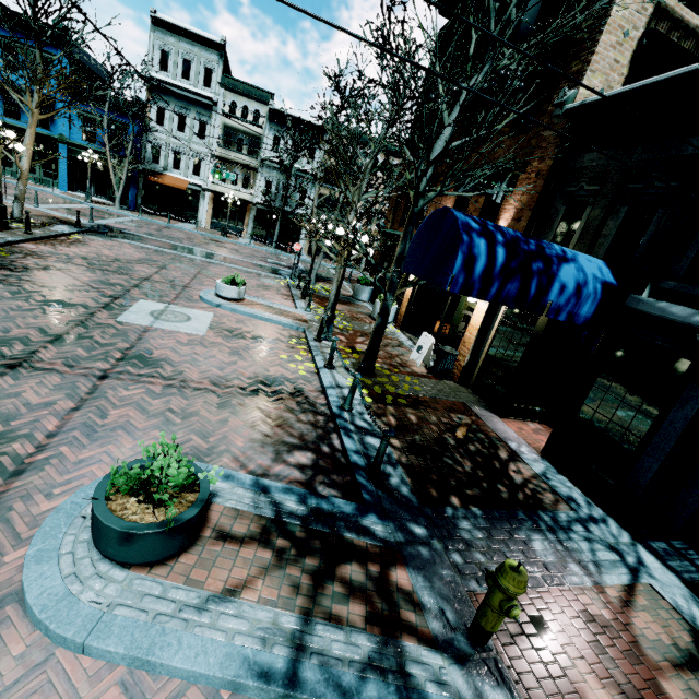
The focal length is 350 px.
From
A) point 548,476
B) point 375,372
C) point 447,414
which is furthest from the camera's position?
point 375,372

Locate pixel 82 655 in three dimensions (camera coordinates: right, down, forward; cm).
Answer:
(-208, 239, 272)

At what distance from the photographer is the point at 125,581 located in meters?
3.16

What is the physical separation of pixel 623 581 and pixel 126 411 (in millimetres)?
7716

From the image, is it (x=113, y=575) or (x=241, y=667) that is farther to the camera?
(x=113, y=575)

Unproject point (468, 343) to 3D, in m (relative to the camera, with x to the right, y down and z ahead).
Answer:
(3.55, -0.18, 10.47)

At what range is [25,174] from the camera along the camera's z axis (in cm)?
1404

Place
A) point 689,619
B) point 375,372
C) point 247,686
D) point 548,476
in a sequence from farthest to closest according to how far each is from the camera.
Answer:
1. point 375,372
2. point 548,476
3. point 689,619
4. point 247,686

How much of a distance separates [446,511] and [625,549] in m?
3.02

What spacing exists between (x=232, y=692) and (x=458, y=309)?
10591mm

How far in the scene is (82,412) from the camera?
527 cm

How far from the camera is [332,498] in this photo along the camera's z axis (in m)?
4.80

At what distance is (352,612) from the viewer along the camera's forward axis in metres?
3.48

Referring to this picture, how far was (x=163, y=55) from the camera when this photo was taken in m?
27.3

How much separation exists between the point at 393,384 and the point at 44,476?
700 centimetres

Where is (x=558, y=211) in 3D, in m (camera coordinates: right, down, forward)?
(5.25, -3.47, 8.77)

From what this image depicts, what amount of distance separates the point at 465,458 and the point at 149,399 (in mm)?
5913

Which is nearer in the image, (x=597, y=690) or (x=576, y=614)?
(x=597, y=690)

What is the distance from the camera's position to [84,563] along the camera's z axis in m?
3.21

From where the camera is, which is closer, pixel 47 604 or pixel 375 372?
pixel 47 604

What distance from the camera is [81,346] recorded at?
7020mm

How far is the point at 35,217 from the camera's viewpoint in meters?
16.5

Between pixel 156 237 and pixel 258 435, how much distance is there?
20140mm
